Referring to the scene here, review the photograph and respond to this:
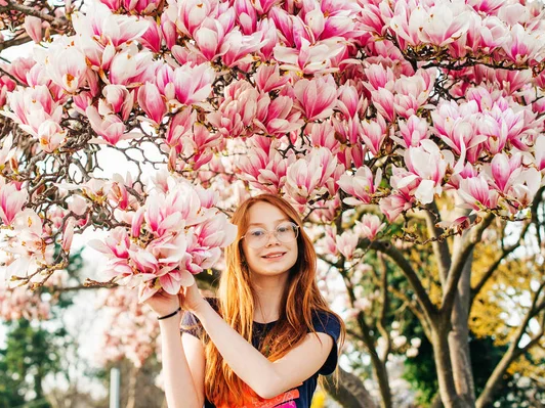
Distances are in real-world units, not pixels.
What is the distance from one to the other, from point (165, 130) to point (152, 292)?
0.58 meters

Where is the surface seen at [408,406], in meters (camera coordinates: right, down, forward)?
(2.61, 3.90, 12.77)

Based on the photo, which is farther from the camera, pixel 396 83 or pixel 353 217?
pixel 353 217

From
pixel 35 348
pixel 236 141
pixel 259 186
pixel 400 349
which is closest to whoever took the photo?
pixel 259 186

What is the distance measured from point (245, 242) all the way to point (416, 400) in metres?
8.82

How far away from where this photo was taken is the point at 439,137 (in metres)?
1.84

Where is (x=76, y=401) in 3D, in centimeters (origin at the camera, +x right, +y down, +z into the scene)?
(-605, 610, 2033)

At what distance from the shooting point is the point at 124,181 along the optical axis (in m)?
1.71

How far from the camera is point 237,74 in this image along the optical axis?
190 cm

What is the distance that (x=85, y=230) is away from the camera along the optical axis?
1.65m

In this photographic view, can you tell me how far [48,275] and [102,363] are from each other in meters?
12.2

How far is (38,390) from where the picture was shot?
66.0 ft

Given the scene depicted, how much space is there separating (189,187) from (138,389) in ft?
63.3

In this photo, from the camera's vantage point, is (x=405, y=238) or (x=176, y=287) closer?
(x=176, y=287)

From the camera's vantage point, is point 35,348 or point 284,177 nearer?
point 284,177

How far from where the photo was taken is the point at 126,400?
19981 mm

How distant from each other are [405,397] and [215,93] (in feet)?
45.6

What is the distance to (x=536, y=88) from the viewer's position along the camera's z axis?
2.10m

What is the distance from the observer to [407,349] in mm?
9586

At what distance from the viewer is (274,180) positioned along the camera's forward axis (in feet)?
6.22

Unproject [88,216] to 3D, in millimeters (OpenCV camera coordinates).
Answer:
(-466, 31, 1673)

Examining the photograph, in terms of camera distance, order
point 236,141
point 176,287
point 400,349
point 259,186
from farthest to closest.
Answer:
point 400,349
point 236,141
point 259,186
point 176,287

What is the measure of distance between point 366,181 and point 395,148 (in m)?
0.15
